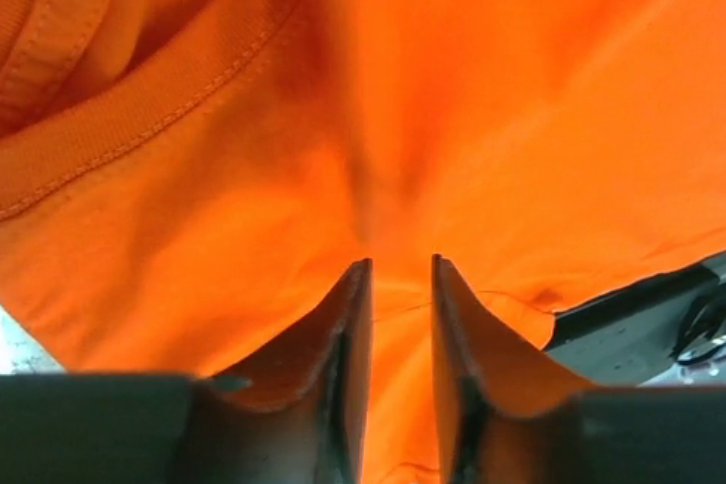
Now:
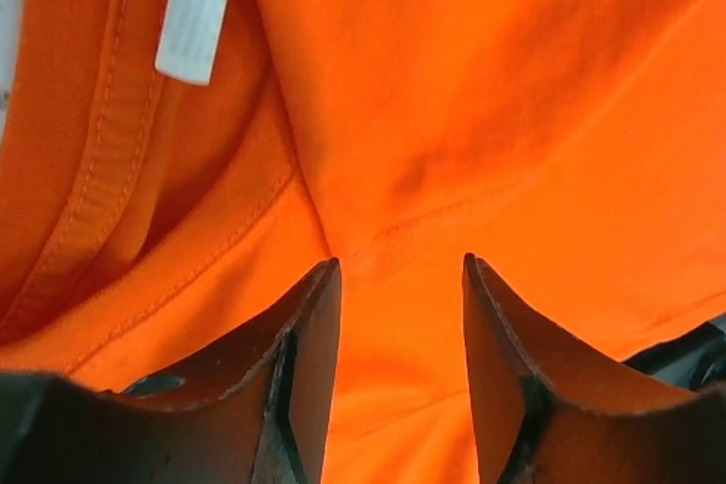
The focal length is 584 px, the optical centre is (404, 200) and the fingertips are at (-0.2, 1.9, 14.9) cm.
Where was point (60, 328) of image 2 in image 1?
[31, 141]
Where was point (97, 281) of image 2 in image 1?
[75, 93]
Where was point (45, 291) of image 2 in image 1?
[16, 101]
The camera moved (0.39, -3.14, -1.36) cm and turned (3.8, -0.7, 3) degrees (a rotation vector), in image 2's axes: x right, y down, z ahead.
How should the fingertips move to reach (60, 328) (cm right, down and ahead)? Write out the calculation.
Match in image 1: (31, 141)
Lens distortion: small
Corrected for the turn = (31, 141) rotated by (-3.8, 0.7, -3) degrees = (41, 199)
Parallax in y = 199 − 328 = -129 px
Pixels from centre = 199 − 200 = -1 px
Depth = (focal length × move down − pixels from centre × move ahead) / parallax = (584 × (-3.14) − (-1) × (-1.36)) / (-129) = (-1833.76 − 1.36) / (-129) = -1835.12 / (-129) = 14.2 cm
Right of the camera ≈ -8.5 cm
Down from the camera ≈ 3.2 cm
From the fingertips = (right, down, depth) − fingertips = (-8.5, 3.2, 14.2) − (-0.2, 1.9, 14.9) = (-8.3, 1.3, -0.7) cm
Between the fingers? no
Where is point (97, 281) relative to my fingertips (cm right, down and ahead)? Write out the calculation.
Match in image 1: (75, 93)
Lens distortion: small
Corrected for the turn = (75, 93) rotated by (-3.8, 0.7, -3) degrees = (83, 150)
Parallax in y = 150 − 281 = -131 px
Pixels from centre = 150 − 200 = -50 px
Depth = (focal length × move down − pixels from centre × move ahead) / parallax = (584 × (-3.14) − (-50) × (-1.36)) / (-131) = (-1833.76 − 68) / (-131) = -1901.76 / (-131) = 14.5 cm
Right of the camera = (x − centre x) × depth / focal length = (97 − 404) × 14.5 / 584 = -7.6 cm
Down from the camera = (y − centre y) × depth / focal length = (281 − 200) × 14.5 / 584 = 2.0 cm
From the fingertips = (right, down, depth) − fingertips = (-7.6, 2.0, 14.5) − (-0.2, 1.9, 14.9) = (-7.4, 0.1, -0.4) cm
Between the fingers? no
